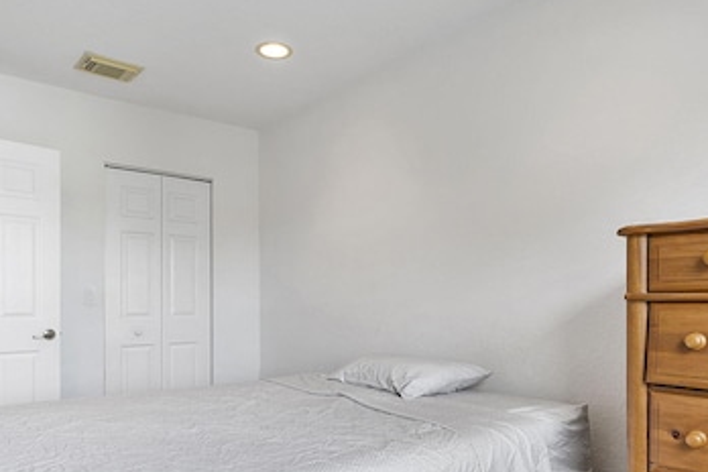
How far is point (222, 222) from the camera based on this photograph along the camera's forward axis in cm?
439

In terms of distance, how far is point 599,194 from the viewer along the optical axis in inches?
88.7

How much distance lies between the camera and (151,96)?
388 cm

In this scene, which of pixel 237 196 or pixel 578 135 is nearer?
pixel 578 135

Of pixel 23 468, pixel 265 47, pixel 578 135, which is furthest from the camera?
pixel 265 47

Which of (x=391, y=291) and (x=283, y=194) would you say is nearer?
(x=391, y=291)

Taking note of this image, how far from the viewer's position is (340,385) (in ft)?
8.91

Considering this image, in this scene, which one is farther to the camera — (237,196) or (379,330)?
(237,196)

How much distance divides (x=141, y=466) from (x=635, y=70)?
2.25 meters

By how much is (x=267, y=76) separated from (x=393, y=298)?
159 cm

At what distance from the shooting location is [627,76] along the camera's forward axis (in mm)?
2208

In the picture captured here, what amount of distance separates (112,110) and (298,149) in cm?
130

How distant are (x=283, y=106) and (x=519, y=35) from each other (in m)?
1.90

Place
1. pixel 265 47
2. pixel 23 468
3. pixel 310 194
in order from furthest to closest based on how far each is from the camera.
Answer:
pixel 310 194 > pixel 265 47 > pixel 23 468

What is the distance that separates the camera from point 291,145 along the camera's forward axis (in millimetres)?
4197

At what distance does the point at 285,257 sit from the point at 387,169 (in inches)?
49.5

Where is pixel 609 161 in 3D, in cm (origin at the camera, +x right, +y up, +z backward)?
(105, 30, -223)

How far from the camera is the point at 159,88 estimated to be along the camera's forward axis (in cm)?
374

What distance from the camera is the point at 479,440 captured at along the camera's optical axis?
1698mm

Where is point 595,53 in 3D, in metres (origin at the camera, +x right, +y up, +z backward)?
(1.02, 0.76, -2.33)

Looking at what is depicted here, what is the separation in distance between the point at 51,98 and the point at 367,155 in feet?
6.89

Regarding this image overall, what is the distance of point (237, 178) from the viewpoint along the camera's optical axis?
176 inches

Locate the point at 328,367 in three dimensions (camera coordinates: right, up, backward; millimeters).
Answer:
(-164, -898, -3647)
